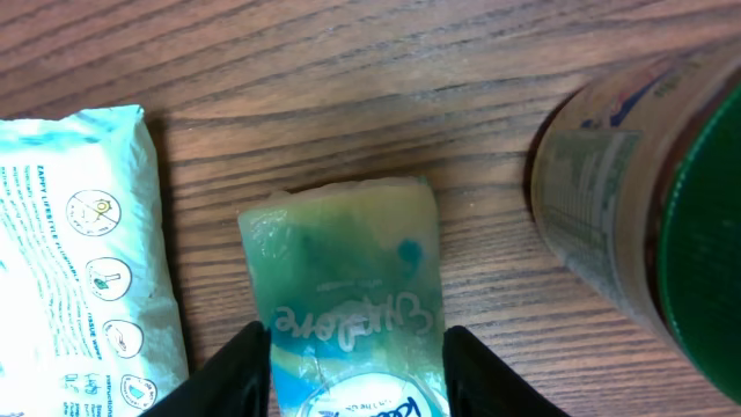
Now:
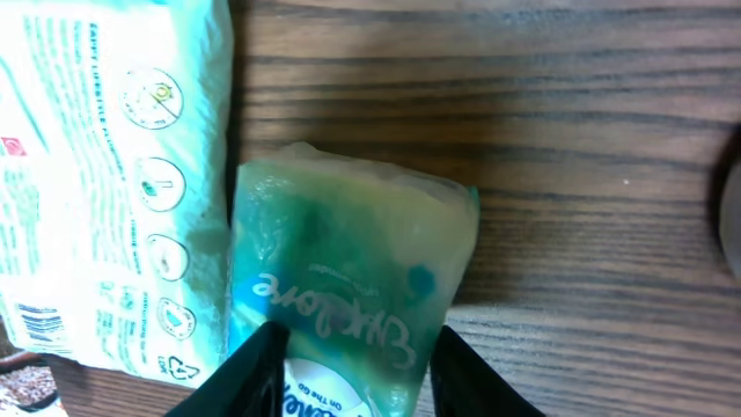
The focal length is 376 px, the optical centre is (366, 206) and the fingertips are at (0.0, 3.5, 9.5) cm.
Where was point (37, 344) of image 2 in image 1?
out of view
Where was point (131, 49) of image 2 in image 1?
[73, 178]
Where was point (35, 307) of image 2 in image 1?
[0, 416]
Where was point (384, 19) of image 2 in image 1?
[271, 119]
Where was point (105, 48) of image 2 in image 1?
[52, 181]
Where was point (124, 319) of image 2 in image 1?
[90, 404]
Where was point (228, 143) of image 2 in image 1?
[164, 233]
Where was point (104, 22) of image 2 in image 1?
[49, 163]
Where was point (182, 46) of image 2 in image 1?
[114, 169]
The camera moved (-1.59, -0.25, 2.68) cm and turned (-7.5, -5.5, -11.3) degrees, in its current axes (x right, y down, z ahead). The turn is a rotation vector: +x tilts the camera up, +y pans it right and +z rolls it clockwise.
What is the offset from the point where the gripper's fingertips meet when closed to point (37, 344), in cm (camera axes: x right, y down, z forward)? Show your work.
Same point in image 1: out of view, so can't triangulate
Depth by eye ≈ 11.6 cm
Right of the camera ≈ -10.3 cm
Down from the camera ≈ 4.3 cm
From the fingertips = (right, down, depth) − fingertips = (-10.3, 4.3, 11.6) − (0.0, 3.5, 9.5) = (-10.3, 0.8, 2.1) cm
Between the fingers? no
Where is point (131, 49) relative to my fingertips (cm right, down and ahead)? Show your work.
Same point in image 1: (73, 178)
Lens distortion: small
With the camera's turn undone = (73, 178) rotated by (7.5, 5.5, 11.3) degrees = (135, 80)
Shift in y = 80 − 49 = 31 px
Pixels from centre = 80 − 206 = -126 px
Depth = (focal length × move down − pixels from centre × move ahead) ÷ shift = (376 × (-0.25) − (-126) × 2.68) ÷ 31 = (-94 − (-337.68)) ÷ 31 = 243.68 ÷ 31 = 7.9 cm
Right of the camera = (x − centre x) × depth ÷ focal length = (131 − 366) × 7.9 ÷ 376 = -4.9 cm
Down from the camera = (y − centre y) × depth ÷ focal length = (49 − 206) × 7.9 ÷ 376 = -3.3 cm
From the fingertips = (right, down, depth) − fingertips = (-4.9, -3.3, 7.9) − (0.0, 3.5, 9.5) = (-4.9, -6.8, -1.6) cm
Between the fingers? no
